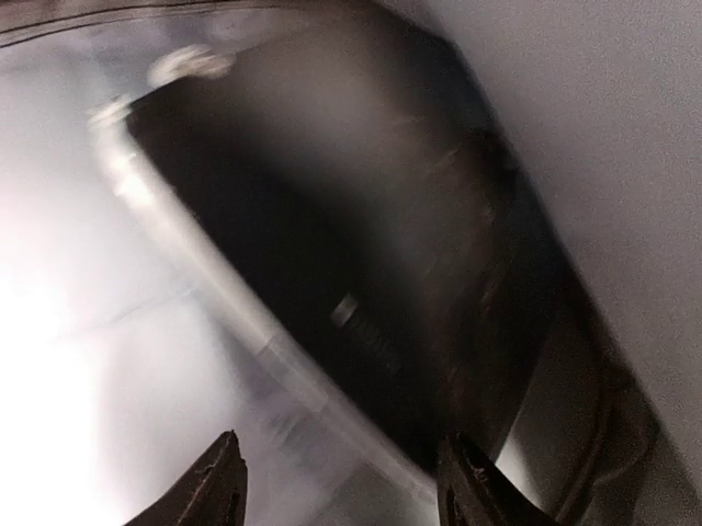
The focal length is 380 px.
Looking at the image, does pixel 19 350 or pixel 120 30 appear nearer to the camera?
pixel 19 350

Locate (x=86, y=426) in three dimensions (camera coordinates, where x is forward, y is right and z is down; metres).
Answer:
(0.095, -0.083, 0.053)

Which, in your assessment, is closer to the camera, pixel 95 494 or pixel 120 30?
pixel 95 494

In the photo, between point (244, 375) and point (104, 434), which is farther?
point (244, 375)

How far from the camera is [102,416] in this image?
3.92 inches

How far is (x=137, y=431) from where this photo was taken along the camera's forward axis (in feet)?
0.347

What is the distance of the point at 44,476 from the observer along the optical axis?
82 millimetres

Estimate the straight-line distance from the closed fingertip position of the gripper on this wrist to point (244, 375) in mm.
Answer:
55

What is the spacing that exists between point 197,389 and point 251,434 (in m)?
0.027

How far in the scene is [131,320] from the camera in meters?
0.113

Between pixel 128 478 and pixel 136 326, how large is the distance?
54 millimetres

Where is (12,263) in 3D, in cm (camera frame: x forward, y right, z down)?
(9.1, -10.8, 0.0)

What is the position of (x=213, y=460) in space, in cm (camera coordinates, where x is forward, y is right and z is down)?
(7.6, -3.0, 4.6)

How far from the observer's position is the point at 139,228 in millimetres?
120

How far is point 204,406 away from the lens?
122mm

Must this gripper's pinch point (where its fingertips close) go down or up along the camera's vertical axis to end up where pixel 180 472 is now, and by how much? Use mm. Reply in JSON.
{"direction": "down", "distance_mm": 22}

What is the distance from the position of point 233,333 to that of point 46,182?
8.9 centimetres

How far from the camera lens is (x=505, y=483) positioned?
6.5 cm

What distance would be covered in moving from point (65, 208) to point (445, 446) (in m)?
0.141

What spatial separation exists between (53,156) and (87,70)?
0.131 ft

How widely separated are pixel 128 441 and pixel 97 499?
0.084ft

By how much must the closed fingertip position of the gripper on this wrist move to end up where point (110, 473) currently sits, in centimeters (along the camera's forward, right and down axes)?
(0.2, -7.8, 1.9)

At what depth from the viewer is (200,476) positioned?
0.228 ft

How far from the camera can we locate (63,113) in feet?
0.350
